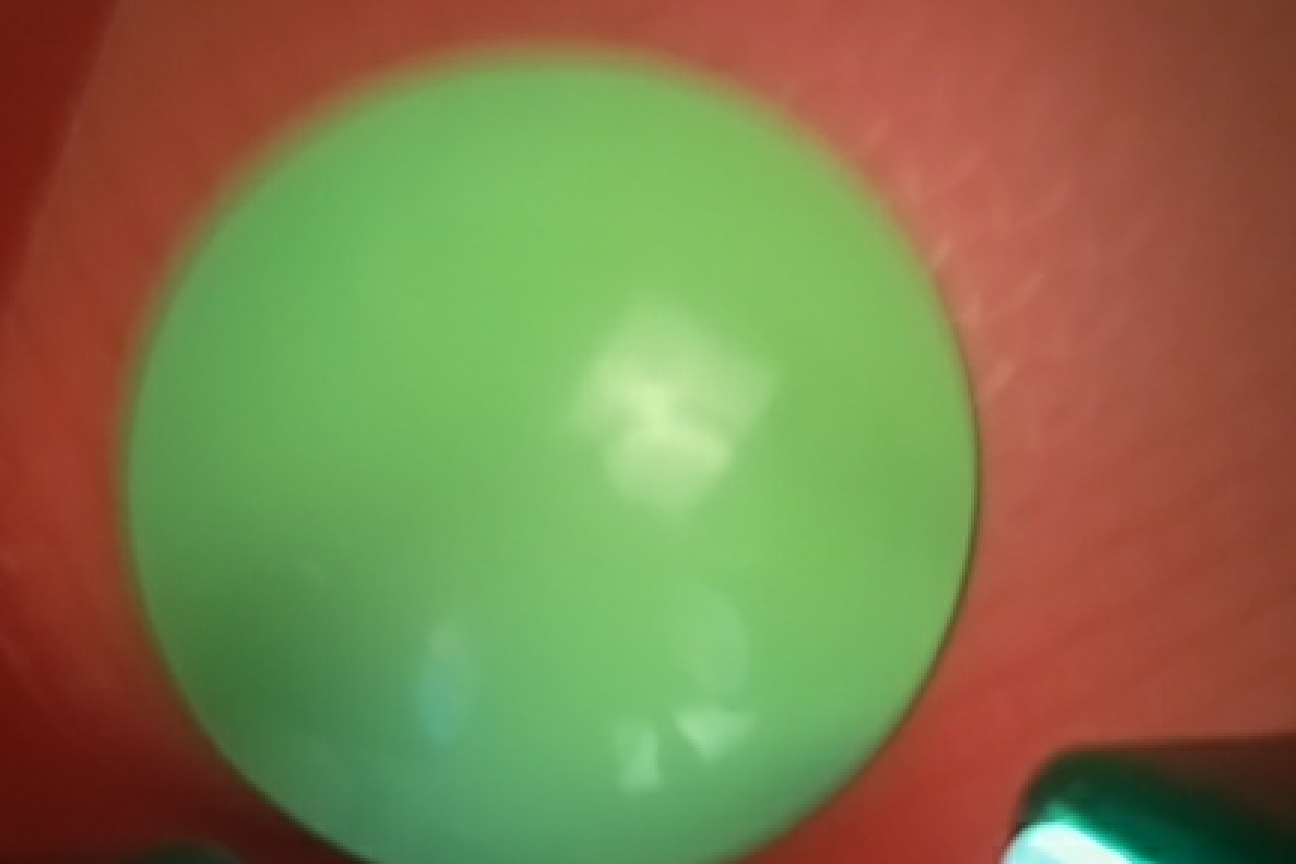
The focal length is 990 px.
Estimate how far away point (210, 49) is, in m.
0.11
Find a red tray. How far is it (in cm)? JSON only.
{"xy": [1252, 126], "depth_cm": 12.0}
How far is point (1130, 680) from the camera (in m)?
0.12
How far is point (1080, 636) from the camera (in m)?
0.12
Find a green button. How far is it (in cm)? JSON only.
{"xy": [549, 460], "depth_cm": 7.7}
